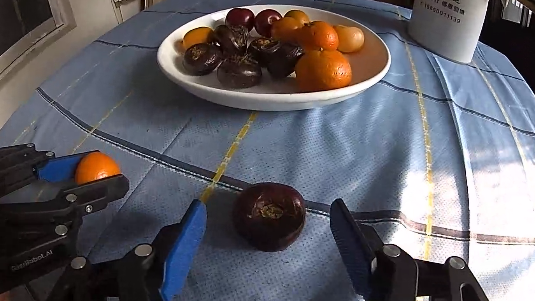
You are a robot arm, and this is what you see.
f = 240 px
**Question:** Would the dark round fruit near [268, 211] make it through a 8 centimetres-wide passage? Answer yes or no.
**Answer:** yes

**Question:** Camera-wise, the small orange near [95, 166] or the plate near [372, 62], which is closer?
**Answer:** the small orange

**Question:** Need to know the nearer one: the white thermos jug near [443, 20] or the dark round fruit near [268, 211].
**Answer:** the dark round fruit

